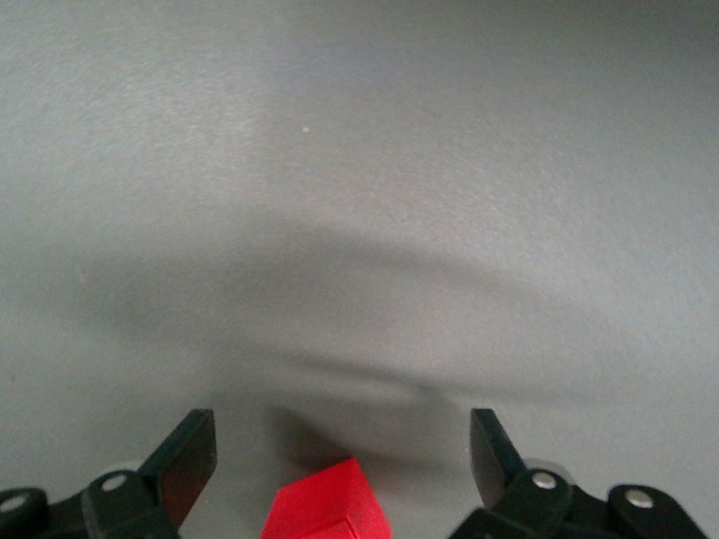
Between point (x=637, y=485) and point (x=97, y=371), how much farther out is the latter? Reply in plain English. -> Around 7.5 cm deeper.
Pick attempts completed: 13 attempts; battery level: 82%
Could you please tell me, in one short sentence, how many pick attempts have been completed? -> 13 pick attempts have been completed.
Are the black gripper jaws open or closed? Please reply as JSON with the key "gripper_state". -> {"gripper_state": "open"}
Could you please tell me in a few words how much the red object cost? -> Sorry, I can't tell its price.
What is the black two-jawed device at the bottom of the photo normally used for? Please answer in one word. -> Grasping
